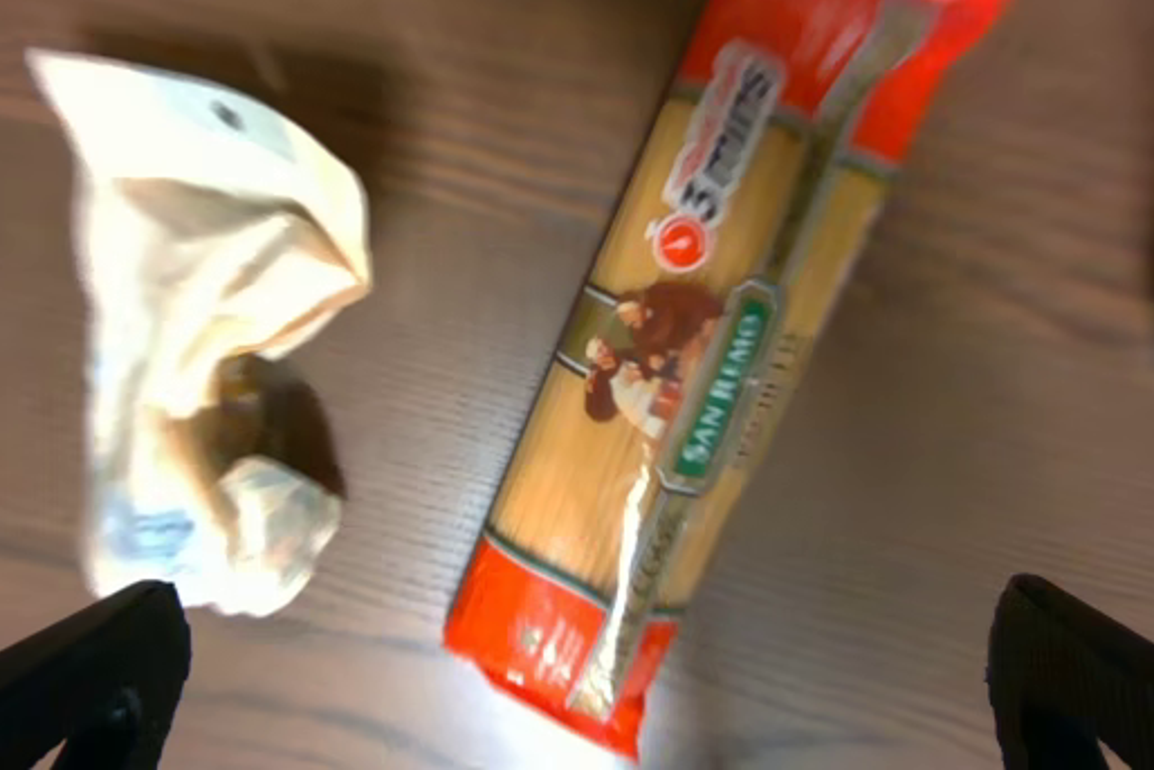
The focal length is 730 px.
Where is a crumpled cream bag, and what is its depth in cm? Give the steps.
Location: (203, 331)
Endpoints: (191, 77), (252, 615)
Apparent span = sqrt((252 - 191)**2 + (615 - 77)**2) = 541 px
Actual span ~ 20.3 cm
Depth = focal length * actual span / apparent span = 730 * 20.3 / 541 = 27.4 cm
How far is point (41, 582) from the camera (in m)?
0.333
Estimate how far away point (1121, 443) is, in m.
0.286
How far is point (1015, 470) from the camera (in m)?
0.291
